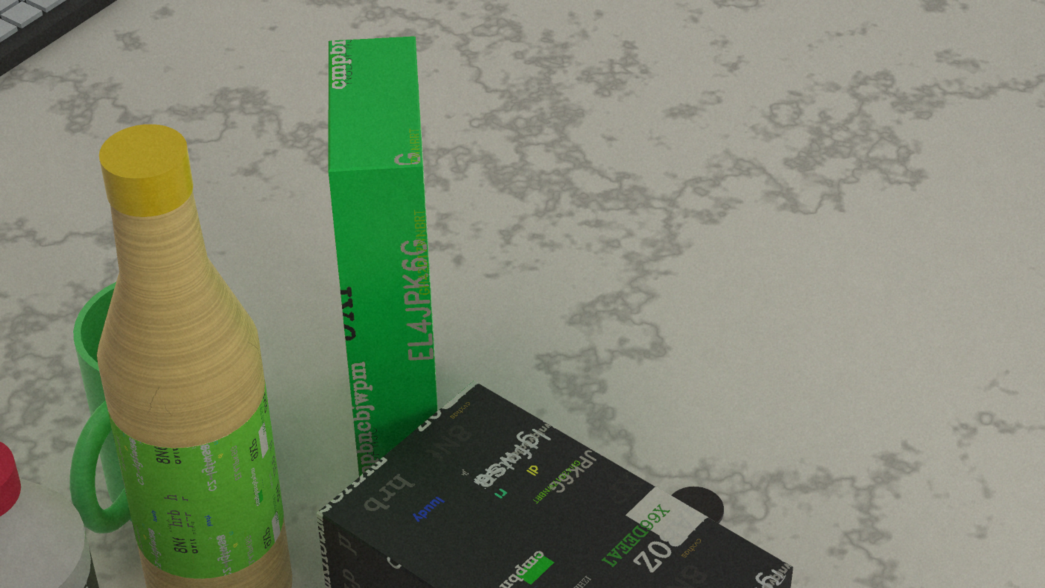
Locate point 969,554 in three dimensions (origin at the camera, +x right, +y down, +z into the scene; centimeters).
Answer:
(18.9, 11.0, 85.0)

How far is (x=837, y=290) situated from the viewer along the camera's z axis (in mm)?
973

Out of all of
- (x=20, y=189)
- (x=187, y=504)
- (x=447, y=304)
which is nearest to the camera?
(x=187, y=504)

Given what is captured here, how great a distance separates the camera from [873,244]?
99.8cm

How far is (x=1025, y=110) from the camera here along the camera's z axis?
42.40 inches

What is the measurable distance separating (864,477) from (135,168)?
368mm

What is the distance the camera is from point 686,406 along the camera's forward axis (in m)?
0.92

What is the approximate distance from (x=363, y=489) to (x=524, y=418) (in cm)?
7.5

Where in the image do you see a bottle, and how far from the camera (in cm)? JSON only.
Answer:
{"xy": [185, 384], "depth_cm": 72.7}

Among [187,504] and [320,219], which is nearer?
[187,504]

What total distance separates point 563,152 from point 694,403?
0.635 feet

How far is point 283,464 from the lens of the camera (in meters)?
0.89

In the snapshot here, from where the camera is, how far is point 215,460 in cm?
75.3

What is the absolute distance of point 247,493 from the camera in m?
0.78

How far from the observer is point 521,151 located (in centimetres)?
105.7

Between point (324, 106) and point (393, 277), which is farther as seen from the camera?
point (324, 106)

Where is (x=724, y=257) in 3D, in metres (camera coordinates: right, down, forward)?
(0.100, -0.018, 0.992)

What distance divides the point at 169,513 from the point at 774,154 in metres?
0.42
